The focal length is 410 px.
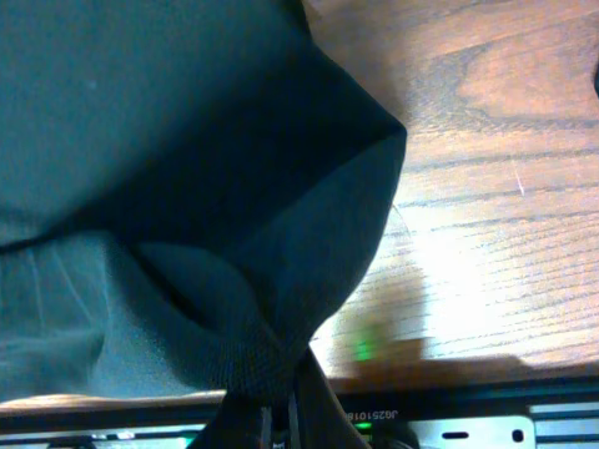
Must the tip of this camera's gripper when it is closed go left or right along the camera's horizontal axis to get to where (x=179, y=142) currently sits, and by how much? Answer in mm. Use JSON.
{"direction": "left", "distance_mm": 63}

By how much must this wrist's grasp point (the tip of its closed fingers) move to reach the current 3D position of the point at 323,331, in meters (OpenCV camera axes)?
(0.020, 0.036, 0.175)

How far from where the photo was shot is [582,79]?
189 millimetres

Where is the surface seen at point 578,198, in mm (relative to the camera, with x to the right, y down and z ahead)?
(143, -13, 213)

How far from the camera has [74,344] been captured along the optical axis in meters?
0.284

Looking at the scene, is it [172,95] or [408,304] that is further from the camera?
[408,304]

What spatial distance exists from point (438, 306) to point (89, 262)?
0.219 metres

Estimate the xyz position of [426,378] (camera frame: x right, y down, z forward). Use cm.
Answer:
(8.5, 10.4, 27.6)

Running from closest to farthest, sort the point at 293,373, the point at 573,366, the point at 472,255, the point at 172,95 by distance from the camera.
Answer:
the point at 293,373, the point at 172,95, the point at 472,255, the point at 573,366

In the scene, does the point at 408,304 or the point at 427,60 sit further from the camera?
the point at 408,304

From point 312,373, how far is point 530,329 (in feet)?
0.737

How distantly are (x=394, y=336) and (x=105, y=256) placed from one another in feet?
0.618

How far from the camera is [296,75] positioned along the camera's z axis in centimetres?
20.3

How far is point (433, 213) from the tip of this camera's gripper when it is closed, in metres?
0.158

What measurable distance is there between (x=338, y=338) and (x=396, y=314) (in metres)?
0.042

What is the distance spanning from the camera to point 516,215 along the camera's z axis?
22.1 cm

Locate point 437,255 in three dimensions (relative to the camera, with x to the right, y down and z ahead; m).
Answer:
(0.079, 0.018, 0.237)

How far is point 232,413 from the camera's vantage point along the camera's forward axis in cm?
6.1

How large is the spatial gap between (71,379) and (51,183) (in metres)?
0.157

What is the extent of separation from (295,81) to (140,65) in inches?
3.19

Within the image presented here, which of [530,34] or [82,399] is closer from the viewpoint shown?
[530,34]

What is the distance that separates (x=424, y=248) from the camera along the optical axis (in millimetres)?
236

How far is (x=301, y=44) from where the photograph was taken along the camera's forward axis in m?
0.196

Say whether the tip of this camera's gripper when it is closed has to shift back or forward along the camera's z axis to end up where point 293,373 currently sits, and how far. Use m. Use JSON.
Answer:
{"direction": "back", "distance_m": 0.020}

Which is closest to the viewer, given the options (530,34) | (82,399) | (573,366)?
(530,34)

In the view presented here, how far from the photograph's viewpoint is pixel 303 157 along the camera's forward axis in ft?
0.714

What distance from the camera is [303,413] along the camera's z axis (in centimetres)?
6.1
